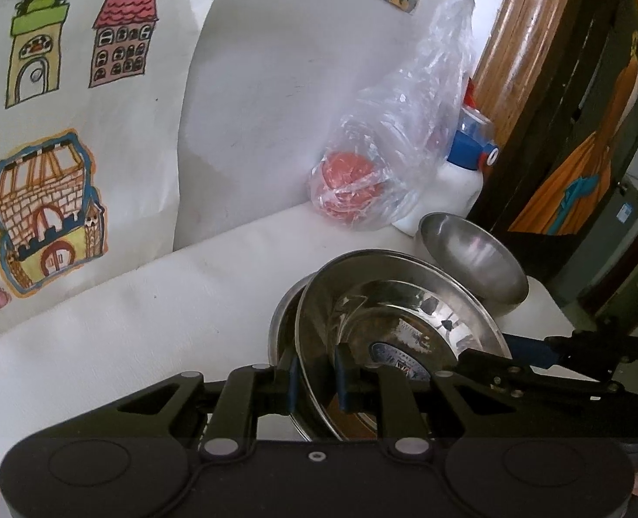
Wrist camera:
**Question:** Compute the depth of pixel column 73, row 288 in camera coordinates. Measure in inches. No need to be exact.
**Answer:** around 7 in

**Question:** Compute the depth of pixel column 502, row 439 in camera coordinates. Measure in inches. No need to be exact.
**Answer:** around 2 in

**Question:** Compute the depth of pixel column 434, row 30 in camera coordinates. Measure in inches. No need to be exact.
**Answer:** around 8 in

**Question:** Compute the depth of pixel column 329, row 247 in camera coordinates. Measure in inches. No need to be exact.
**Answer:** around 12 in

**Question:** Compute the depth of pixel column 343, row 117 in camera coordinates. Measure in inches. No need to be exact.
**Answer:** around 12 in

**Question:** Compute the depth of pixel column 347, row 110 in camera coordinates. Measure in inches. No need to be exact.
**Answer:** around 11 in

